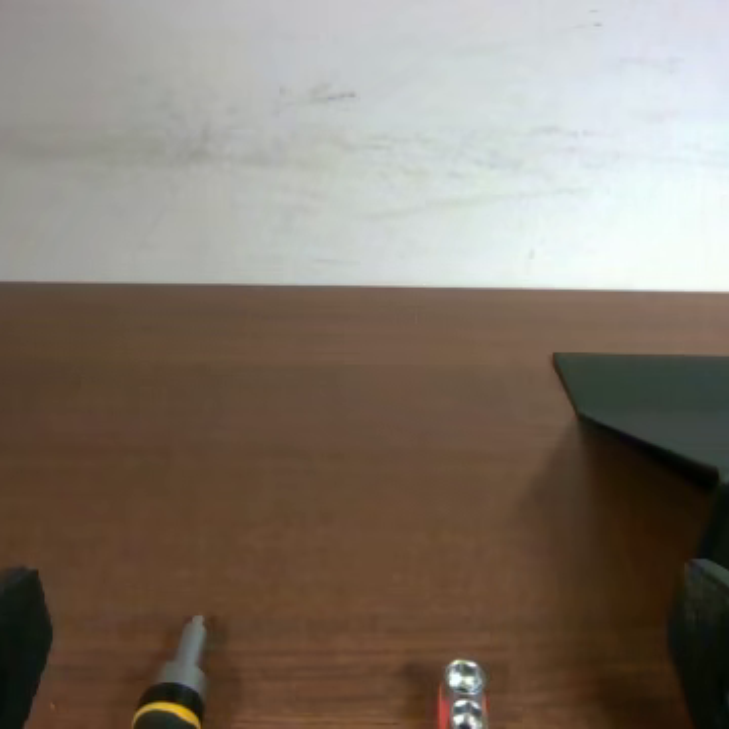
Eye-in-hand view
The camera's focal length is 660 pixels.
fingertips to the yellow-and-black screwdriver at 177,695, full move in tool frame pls 6.8 centimetres to the left; 14.2 centimetres down; 9.2 centimetres forward
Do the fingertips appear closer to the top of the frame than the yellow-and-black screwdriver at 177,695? yes
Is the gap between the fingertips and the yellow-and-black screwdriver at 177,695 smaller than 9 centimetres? no
